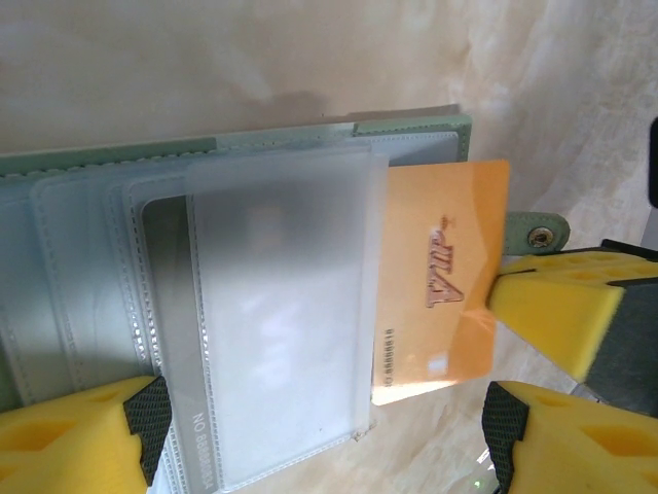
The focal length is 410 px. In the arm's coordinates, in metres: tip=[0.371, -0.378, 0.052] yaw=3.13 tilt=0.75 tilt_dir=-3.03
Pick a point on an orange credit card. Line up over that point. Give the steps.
Orange credit card: pixel (443, 279)
Spot straight below the gripper: (265, 351)
Gap right in the picture ≈ 0.068 m
Gap up in the picture ≈ 0.005 m
Picture right, in the arm's axes = (cos(yaw), sin(yaw)) = (cos(3.13), sin(3.13)) = (-1.000, 0.012)
Picture up, in the arm's axes = (-sin(yaw), cos(yaw)) = (-0.012, -1.000)
Move = gap right * picture right + gap up * picture up = 0.068 * (-1.000, 0.012) + 0.005 * (-0.012, -1.000) = (-0.068, -0.004) m
New position = tip + move = (0.371, -0.378) + (-0.068, -0.004) = (0.303, -0.382) m
Distance to move = sqrt((-0.068)^2 + (-0.004)^2) = 0.068 m
Already lined up (within 0.02 m)? 0.068 >= 0.02, so no
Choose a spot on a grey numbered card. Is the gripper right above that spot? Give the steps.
Grey numbered card: pixel (170, 341)
Spot straight below the gripper: (265, 351)
Gap right in the picture ≈ -0.024 m
Gap up in the picture ≈ 0.013 m
Picture right, in the arm's axes = (cos(yaw), sin(yaw)) = (cos(3.13), sin(3.13)) = (-1.000, 0.012)
Picture up, in the arm's axes = (-sin(yaw), cos(yaw)) = (-0.012, -1.000)
Move = gap right * picture right + gap up * picture up = -0.024 * (-1.000, 0.012) + 0.013 * (-0.012, -1.000) = (0.024, -0.013) m
New position = tip + move = (0.371, -0.378) + (0.024, -0.013) = (0.395, -0.391) m
Distance to move = sqrt(0.024^2 + (-0.013)^2) = 0.027 m
Lined up (within 0.02 m)? 0.027 >= 0.02, so no
